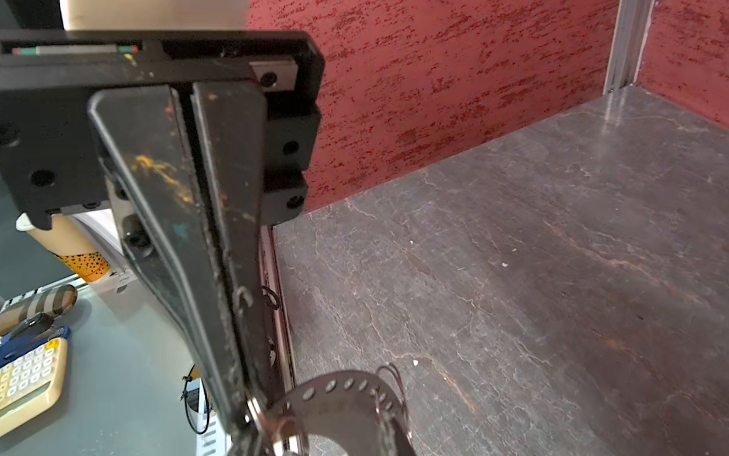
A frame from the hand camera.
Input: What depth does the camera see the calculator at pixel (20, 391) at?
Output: ~54.0 cm
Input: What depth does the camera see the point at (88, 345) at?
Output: ~61.2 cm
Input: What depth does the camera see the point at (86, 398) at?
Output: ~54.3 cm
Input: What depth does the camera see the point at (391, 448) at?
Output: ~8.4 cm
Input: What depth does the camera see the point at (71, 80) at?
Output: ~8.7 cm
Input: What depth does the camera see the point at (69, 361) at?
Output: ~59.6 cm
